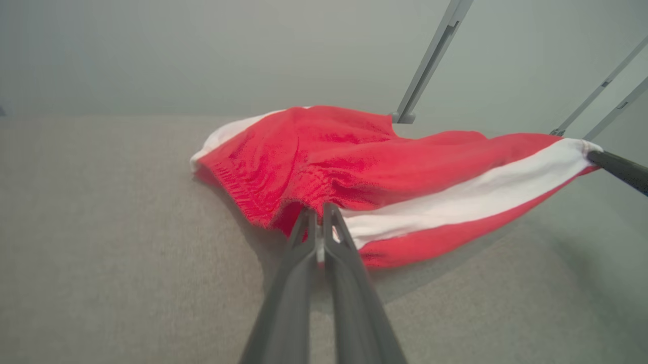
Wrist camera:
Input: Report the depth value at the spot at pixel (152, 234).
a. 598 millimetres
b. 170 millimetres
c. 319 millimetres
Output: b
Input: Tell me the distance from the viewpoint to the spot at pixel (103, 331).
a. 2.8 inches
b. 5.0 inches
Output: b
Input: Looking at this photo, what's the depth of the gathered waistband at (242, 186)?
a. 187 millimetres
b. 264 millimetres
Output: a
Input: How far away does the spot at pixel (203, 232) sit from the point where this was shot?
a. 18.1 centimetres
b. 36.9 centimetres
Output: a
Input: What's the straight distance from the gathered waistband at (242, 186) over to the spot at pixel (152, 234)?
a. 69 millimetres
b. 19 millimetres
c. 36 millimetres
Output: a
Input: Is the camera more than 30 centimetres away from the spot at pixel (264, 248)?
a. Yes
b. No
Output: b
